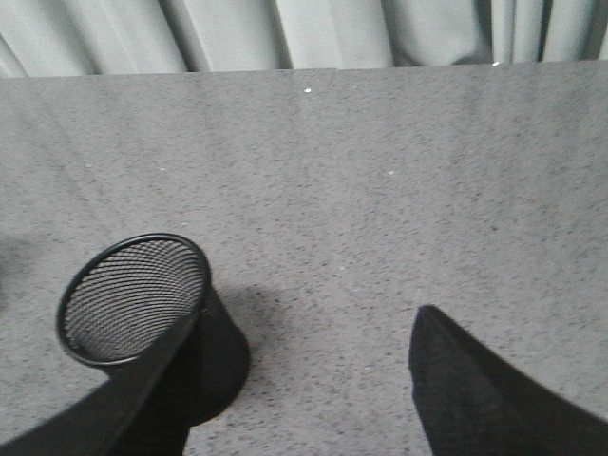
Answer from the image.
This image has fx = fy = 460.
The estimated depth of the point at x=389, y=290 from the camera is 35 cm.
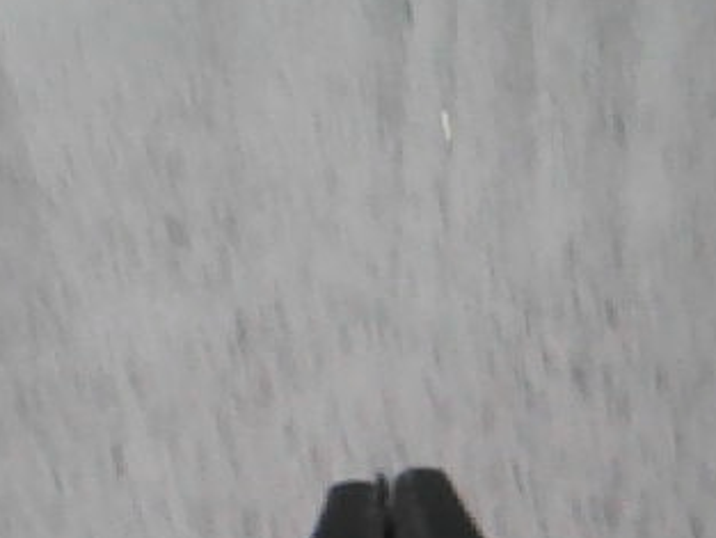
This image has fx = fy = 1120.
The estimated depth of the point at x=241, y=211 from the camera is 26 cm.
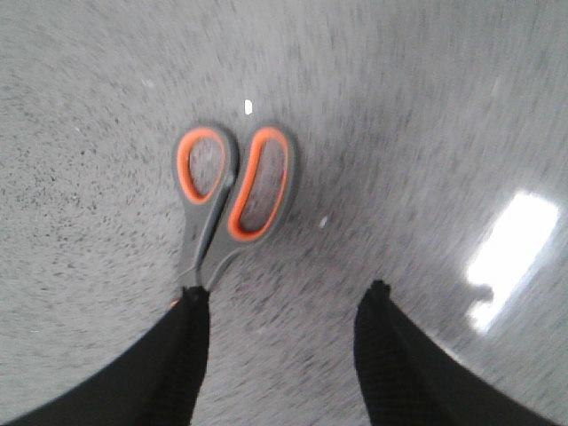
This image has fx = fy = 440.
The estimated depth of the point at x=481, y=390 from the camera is 7 cm.
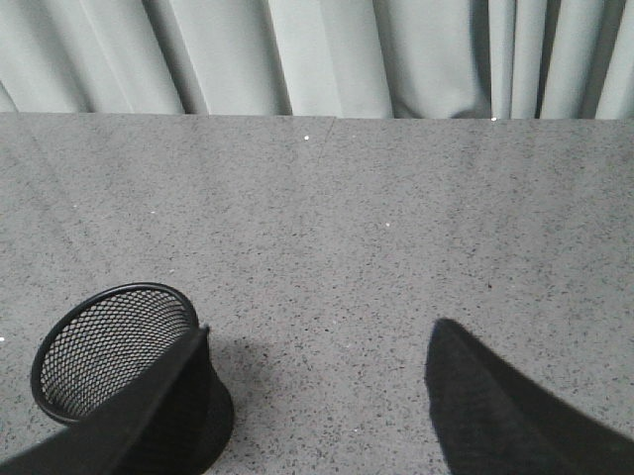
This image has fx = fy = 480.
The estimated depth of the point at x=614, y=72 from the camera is 53 cm.
